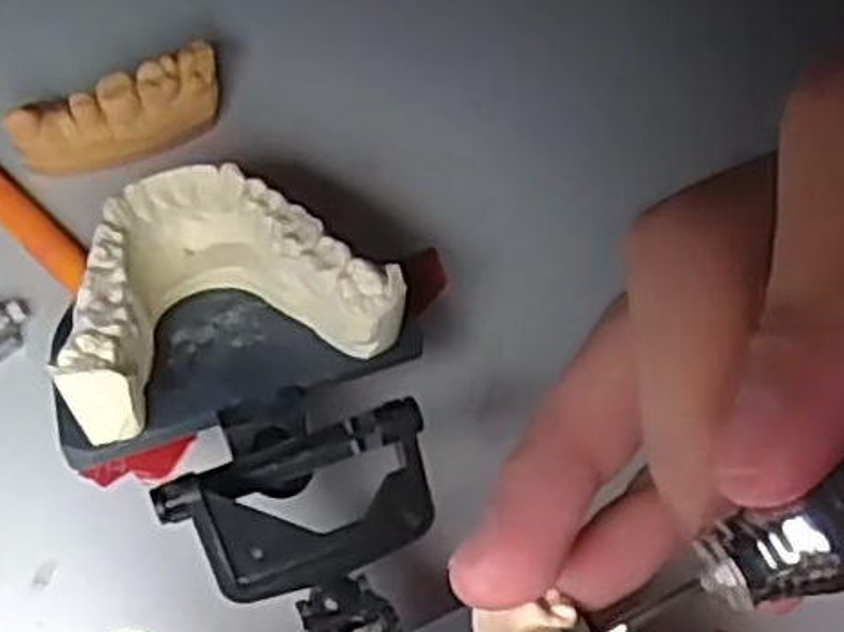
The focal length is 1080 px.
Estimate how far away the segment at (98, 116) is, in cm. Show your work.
Edges: (19, 155), (219, 80)
Physical span: about 5.0 cm
Apparent span = sqrt((219 - 19)^2 + (155 - 80)^2) = 214 px
Depth = focal length * physical span / apparent span = 1080 * 5.0 / 214 = 25.2 cm
